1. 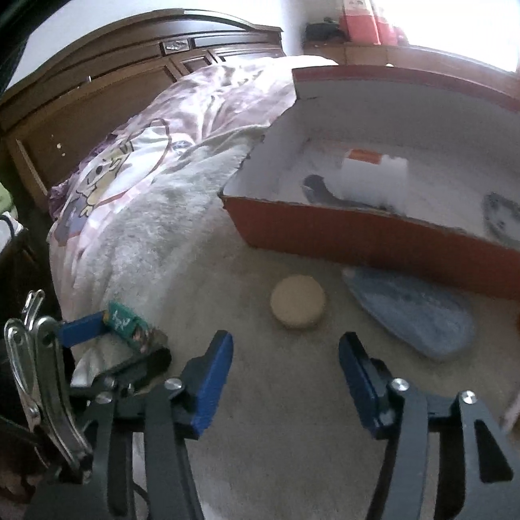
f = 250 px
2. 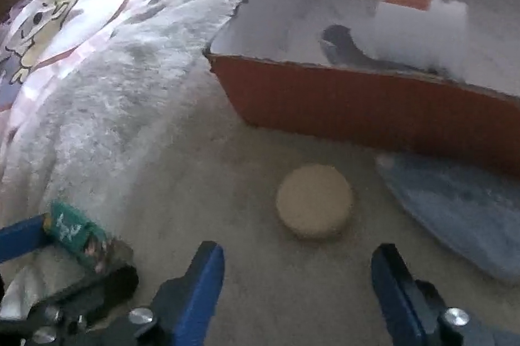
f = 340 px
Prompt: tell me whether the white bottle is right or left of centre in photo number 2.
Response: right

